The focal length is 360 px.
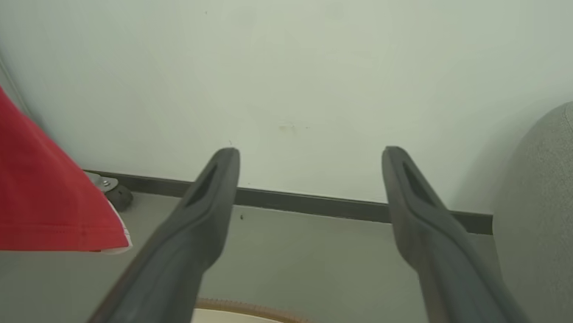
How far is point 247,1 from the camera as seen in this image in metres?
0.551

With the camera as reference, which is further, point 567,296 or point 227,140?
point 227,140

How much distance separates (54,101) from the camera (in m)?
0.846

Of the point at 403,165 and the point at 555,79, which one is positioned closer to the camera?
the point at 403,165

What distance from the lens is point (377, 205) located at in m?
0.694

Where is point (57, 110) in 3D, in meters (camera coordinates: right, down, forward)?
(-0.514, -0.116, 0.861)

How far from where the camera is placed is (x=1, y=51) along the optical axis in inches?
31.86

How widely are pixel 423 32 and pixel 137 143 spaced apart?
63.7 cm

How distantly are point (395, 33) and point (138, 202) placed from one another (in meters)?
0.699

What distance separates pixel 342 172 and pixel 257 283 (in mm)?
249

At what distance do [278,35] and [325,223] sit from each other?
0.380 metres

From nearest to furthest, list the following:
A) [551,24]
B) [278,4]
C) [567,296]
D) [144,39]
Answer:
[567,296] → [551,24] → [278,4] → [144,39]

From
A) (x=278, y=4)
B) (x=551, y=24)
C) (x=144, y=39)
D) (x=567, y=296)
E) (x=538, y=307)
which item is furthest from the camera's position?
(x=144, y=39)

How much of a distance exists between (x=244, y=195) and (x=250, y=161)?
0.093 metres

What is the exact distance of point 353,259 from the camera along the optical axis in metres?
0.658

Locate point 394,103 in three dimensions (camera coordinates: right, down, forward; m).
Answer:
(0.171, -0.093, 0.562)

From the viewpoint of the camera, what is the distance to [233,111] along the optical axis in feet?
2.255

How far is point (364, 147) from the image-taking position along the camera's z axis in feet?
2.069

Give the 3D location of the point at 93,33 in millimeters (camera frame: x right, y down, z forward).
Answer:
(-355, -237, 696)

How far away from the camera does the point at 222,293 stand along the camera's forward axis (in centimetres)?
64.9

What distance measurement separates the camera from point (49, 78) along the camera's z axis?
0.809 m

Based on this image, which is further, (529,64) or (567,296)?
(529,64)

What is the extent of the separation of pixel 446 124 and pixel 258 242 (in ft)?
1.368
